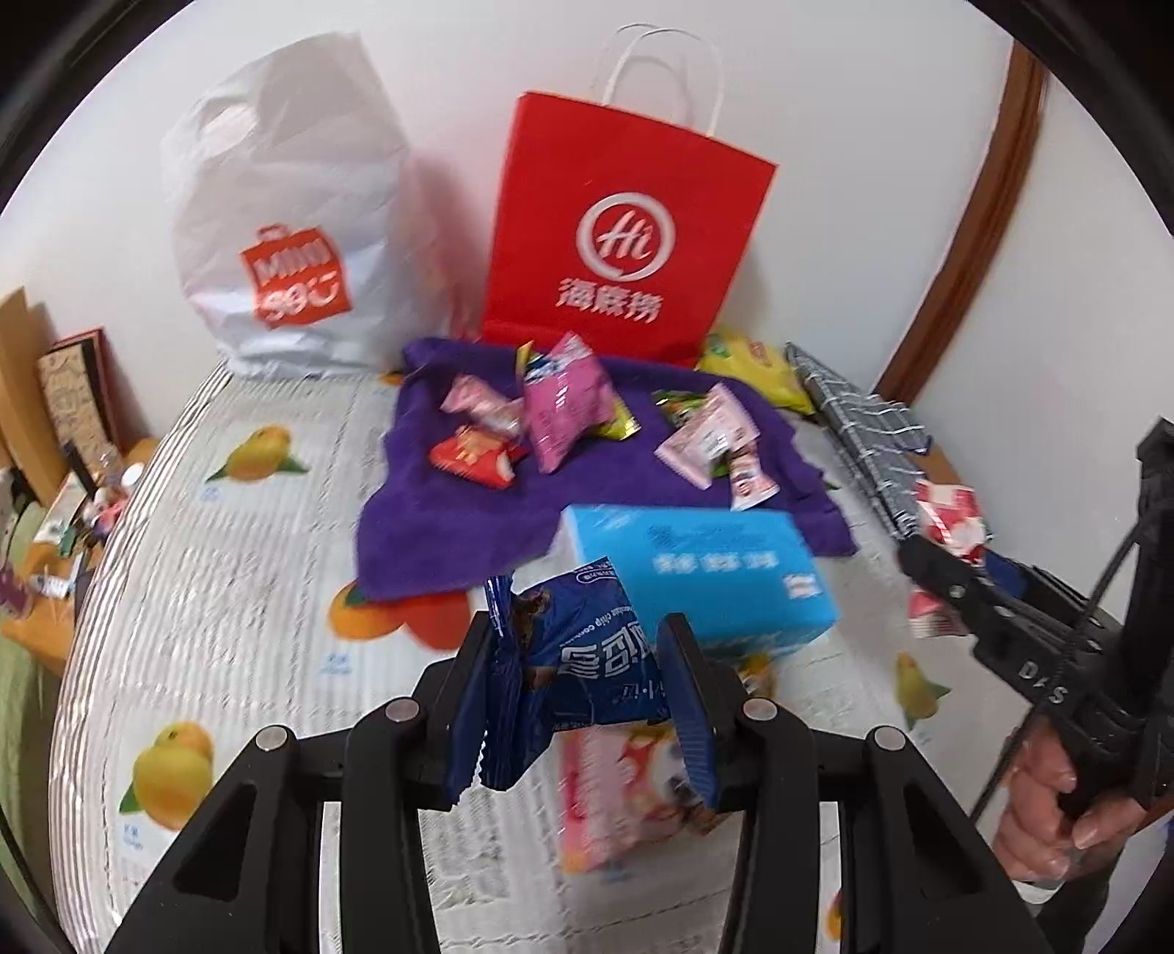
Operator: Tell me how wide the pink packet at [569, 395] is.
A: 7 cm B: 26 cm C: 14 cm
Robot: A: 7 cm
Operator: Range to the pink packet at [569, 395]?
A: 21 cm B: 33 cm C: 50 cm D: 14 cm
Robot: B: 33 cm
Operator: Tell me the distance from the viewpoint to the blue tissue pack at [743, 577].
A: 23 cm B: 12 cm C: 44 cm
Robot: A: 23 cm
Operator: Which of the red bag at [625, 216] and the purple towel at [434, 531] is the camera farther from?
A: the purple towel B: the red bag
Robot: B: the red bag
